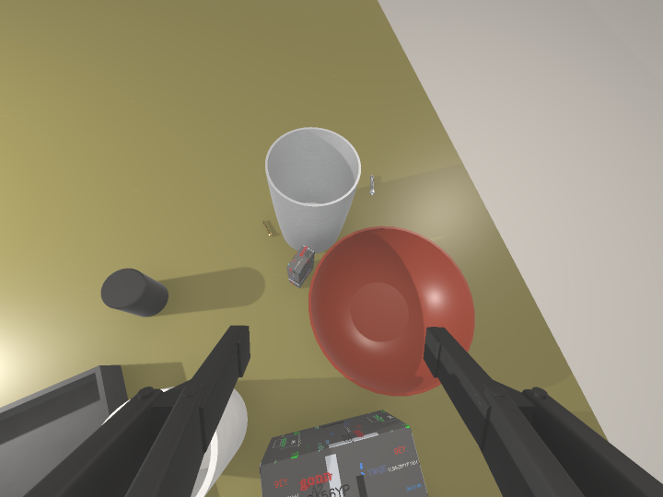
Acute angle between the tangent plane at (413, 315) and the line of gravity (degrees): 76°
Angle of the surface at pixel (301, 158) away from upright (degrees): 1°
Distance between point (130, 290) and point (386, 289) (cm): 29 cm
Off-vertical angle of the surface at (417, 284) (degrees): 49°
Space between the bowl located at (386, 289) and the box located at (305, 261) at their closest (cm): 1 cm
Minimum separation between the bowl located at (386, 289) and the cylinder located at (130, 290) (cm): 17 cm
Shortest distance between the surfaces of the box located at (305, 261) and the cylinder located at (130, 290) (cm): 15 cm
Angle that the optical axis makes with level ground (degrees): 68°
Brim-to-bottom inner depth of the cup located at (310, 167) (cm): 14 cm
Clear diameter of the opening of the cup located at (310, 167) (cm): 9 cm
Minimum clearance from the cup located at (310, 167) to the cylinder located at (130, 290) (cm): 15 cm
